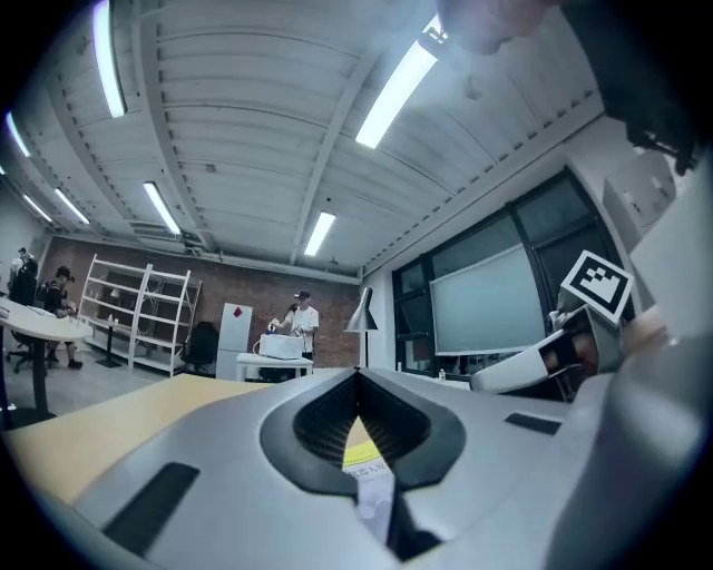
Input: how far away is the surface at column 352, row 216 from the camera in this shot
Give it in cm.
Output: 257 centimeters
Input: Find the distance between the surface at column 334, row 208 and the camera. Give it in cm.
Output: 240 centimeters
Input: Is it the surface at column 286, row 136 or the surface at column 373, row 333 that's farther from the camera?
Output: The surface at column 373, row 333
